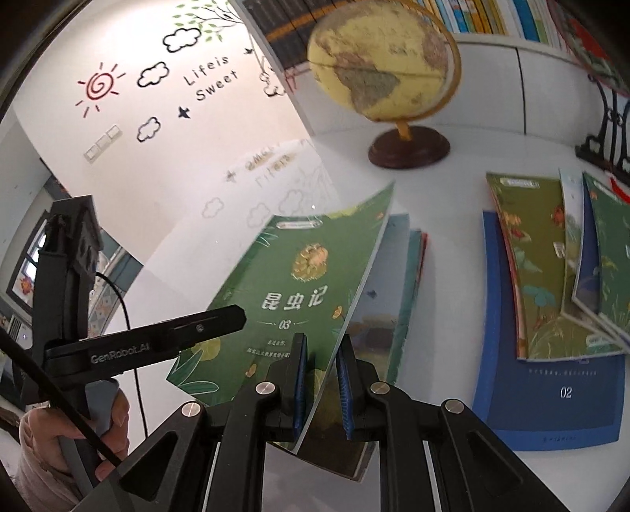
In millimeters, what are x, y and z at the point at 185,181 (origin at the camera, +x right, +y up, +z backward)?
(-810, 594, -1238)

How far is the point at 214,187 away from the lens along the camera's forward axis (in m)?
0.609

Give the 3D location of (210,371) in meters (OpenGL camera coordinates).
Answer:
(-0.083, -0.071, -0.164)

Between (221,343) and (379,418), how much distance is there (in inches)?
5.96

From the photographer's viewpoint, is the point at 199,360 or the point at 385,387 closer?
the point at 385,387

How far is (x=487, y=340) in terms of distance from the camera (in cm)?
14.6

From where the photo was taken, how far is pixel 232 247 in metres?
0.363

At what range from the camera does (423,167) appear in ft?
0.967

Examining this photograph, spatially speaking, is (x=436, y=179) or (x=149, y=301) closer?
(x=436, y=179)

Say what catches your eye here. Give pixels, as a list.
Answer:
- blue book (551, 402)

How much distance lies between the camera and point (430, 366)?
0.160 meters

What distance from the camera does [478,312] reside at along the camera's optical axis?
0.541ft

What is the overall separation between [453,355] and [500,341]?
4.0 cm

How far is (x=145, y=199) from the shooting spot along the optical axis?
3.535ft

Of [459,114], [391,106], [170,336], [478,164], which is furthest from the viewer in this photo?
[459,114]

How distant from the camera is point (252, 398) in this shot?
0.238ft

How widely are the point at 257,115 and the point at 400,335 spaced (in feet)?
6.268

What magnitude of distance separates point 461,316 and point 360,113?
28.0 centimetres
